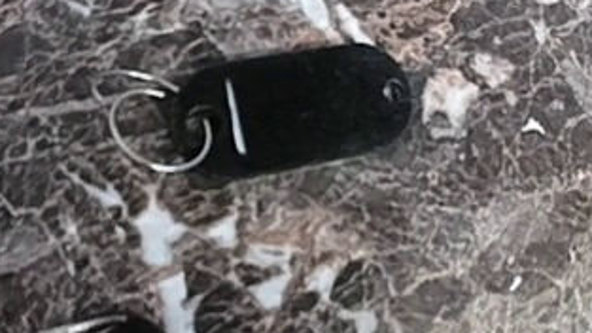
Based on the photo, the length of the black fob is estimated at six centimetres.
Measured across, the black fob comes to two centimetres.
